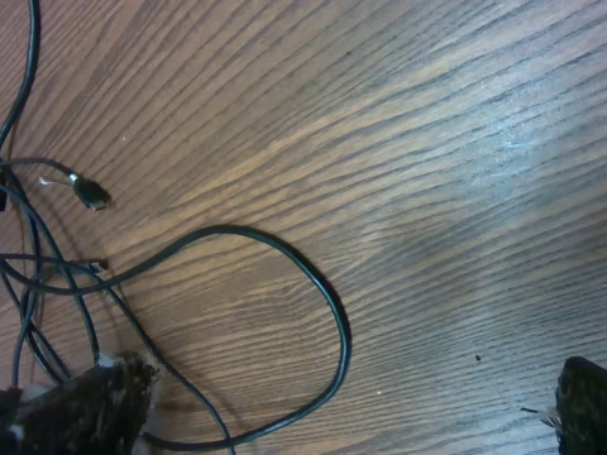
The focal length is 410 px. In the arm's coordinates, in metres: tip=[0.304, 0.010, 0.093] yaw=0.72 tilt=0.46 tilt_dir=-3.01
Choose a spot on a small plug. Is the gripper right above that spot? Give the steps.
Small plug: pixel (90, 191)
Spot straight below the gripper: (447, 265)
Gap right in the picture ~ -0.242 m
Gap up in the picture ~ 0.024 m
Picture right, in the arm's axes = (cos(yaw), sin(yaw)) = (cos(0.72), sin(0.72)) = (0.752, 0.659)
Picture up, in the arm's axes = (-sin(yaw), cos(yaw)) = (-0.659, 0.752)
Move = gap right * picture right + gap up * picture up = -0.242 * (0.752, 0.659) + 0.024 * (-0.659, 0.752) = (-0.198, -0.141) m
New position = tip + move = (0.304, 0.010) + (-0.198, -0.141) = (0.106, -0.131) m
Distance to move = sqrt((-0.198)**2 + (-0.141)**2) = 0.243 m
Lined up (within 0.02 m)? 0.243 >= 0.02, so no
